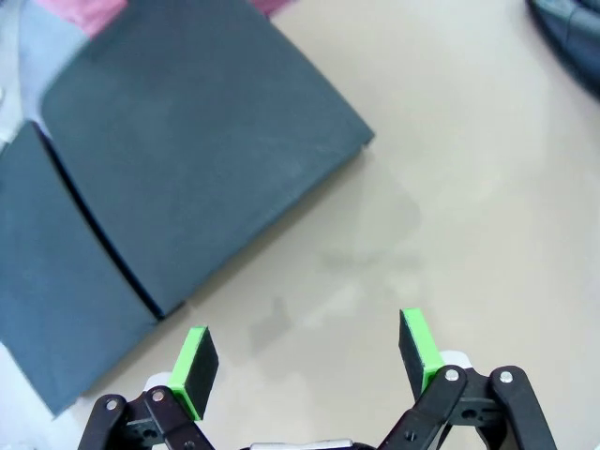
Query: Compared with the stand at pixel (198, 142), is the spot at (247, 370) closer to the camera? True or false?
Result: false
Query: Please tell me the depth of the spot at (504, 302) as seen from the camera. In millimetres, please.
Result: 254 millimetres or so.
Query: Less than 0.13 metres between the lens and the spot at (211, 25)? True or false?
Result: false
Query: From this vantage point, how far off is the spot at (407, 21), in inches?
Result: It's roughly 12.2 inches from the lens.
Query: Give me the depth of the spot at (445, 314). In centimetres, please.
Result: Depth: 26.5 centimetres.
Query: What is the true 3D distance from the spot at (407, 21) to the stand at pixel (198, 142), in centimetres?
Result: ~26.0 centimetres
